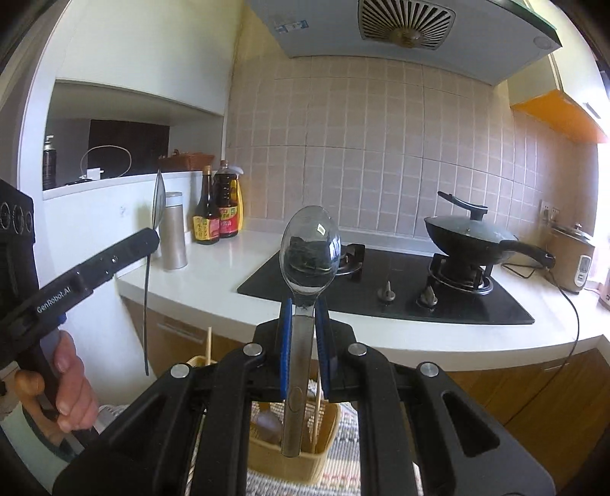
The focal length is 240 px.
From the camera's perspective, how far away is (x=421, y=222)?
32.13 inches

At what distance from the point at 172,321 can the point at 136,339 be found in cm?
24.6

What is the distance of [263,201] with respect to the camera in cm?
94.0

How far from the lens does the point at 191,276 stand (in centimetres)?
53.1

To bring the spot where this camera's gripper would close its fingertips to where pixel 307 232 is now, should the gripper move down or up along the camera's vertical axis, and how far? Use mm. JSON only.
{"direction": "up", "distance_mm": 45}

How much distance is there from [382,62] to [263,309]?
94.3 centimetres

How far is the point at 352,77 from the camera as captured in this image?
0.71 meters

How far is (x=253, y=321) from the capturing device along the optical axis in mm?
386

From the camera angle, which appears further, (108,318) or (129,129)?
(129,129)

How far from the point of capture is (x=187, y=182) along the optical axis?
2.352 ft

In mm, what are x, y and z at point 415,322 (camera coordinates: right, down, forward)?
(211, 140, 391)

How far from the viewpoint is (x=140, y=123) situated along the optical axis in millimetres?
727

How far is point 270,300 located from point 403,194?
2.088 feet

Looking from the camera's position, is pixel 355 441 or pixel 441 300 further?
pixel 441 300

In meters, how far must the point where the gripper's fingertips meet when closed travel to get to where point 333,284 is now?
0.41

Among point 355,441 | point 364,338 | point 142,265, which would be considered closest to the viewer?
point 355,441

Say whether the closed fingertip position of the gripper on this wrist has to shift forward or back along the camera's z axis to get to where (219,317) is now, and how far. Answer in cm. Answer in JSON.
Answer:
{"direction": "forward", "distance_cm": 26.4}

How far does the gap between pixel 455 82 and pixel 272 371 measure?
1064mm

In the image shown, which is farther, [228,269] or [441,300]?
[228,269]

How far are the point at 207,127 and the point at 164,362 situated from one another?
0.92 meters

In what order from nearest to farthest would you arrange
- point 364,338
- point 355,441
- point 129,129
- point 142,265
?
1. point 355,441
2. point 364,338
3. point 142,265
4. point 129,129

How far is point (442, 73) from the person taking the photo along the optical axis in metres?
0.60

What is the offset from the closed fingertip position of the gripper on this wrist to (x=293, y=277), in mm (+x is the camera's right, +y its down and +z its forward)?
(-7, -21, -4)

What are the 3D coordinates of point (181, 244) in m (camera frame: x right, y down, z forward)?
(-0.312, -0.011, 0.541)

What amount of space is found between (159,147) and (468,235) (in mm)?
1232

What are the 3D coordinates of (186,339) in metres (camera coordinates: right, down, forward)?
(-0.267, 0.207, 0.459)

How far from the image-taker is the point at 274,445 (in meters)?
0.15
